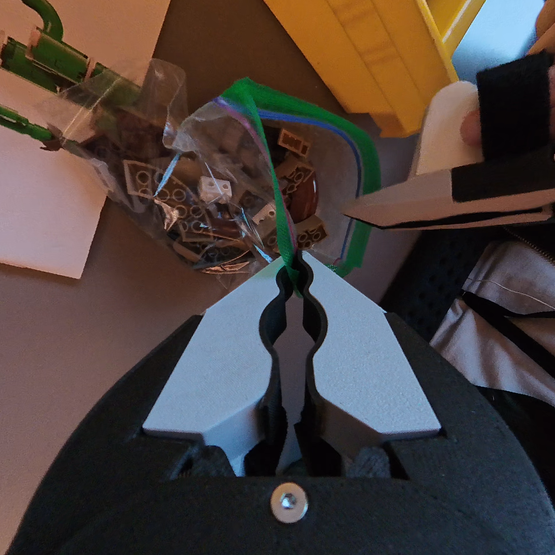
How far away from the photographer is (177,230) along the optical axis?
0.16 meters

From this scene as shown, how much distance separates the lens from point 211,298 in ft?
0.74

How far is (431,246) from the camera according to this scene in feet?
1.03

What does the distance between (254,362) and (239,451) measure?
0.066 ft

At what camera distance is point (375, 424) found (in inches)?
2.49

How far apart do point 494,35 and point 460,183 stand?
0.935 feet

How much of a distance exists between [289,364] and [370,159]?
18.9 cm

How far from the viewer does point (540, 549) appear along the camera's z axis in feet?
0.14

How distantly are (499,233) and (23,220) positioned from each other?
1.525 feet

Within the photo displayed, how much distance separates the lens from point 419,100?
16.7 cm

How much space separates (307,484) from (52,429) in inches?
8.32

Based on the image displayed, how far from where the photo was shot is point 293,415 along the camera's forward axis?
0.30 meters

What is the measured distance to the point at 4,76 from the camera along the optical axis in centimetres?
14.8

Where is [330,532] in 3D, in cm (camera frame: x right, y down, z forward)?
(0.8, 3.8, 4.6)

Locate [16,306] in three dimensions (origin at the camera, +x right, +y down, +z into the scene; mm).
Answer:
(-134, 16, 173)

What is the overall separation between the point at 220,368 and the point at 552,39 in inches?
7.07

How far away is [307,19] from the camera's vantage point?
0.17 metres

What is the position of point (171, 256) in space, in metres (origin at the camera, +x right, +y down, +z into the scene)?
(-0.066, -0.013, 0.204)
